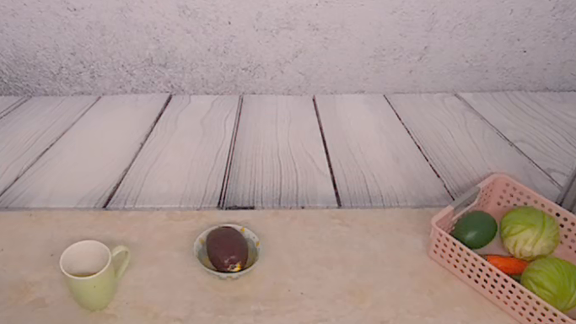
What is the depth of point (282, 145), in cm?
115.1
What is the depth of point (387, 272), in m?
1.139
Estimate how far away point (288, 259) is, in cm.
116.1
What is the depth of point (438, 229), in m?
1.107
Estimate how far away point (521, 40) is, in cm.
100.4
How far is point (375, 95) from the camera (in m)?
1.080
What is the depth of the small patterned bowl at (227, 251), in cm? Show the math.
Real size ≈ 11.6 cm
Edge pixels: (194, 251), (260, 251)
Size in pixels = 260 − 194 = 66 px
Focal length ≈ 640 px
Distance = focal length × real size / size in pixels = 640 × 11.6 / 66 = 112.5 cm
